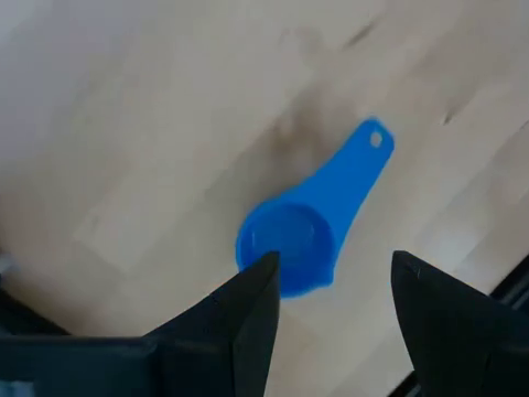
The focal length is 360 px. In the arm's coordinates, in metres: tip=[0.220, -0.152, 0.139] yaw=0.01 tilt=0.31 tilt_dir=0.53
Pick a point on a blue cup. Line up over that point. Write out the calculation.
Blue cup: at (299, 231)
Where the gripper would land: (270, 199)
Offset right in the picture ≈ 0.019 m
Offset up in the picture ≈ -0.022 m
Picture right, in the arm's axes = (cos(yaw), sin(yaw)) = (cos(0.01), sin(0.01)) = (1.000, 0.010)
Picture up, in the arm's axes = (-sin(yaw), cos(yaw)) = (-0.010, 1.000)
Move = offset right × picture right + offset up × picture up = 0.019 × (1.000, 0.010) + (-0.022) × (-0.010, 1.000) = (0.019, -0.022) m
New position = tip + move = (0.220, -0.152) + (0.019, -0.022) = (0.239, -0.174) m
Distance to move = √(0.019² + (-0.022)²) = 0.029 m
Already lined up (within 0.02 m)? 0.029 ≥ 0.02, so no
